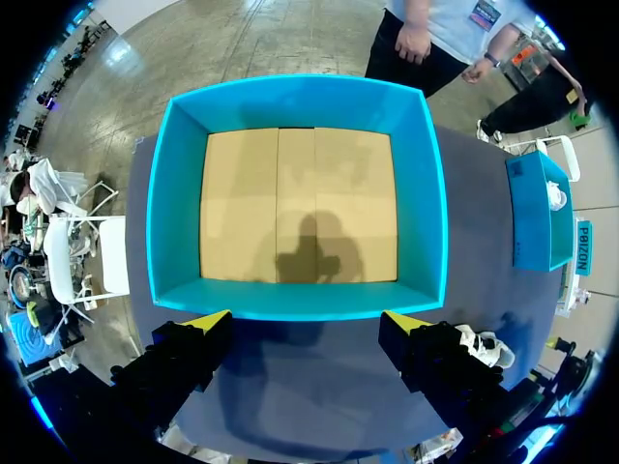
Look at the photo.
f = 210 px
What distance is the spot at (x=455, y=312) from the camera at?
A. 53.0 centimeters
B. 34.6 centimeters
B.
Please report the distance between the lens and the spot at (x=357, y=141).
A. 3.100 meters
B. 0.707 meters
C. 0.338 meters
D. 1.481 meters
C.
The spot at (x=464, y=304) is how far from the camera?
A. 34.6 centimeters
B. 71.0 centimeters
A.
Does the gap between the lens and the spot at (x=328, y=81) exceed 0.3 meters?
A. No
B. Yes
A.
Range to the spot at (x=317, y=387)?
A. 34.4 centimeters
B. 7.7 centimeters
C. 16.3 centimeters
A.
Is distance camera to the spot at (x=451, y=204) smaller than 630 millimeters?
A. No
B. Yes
B.
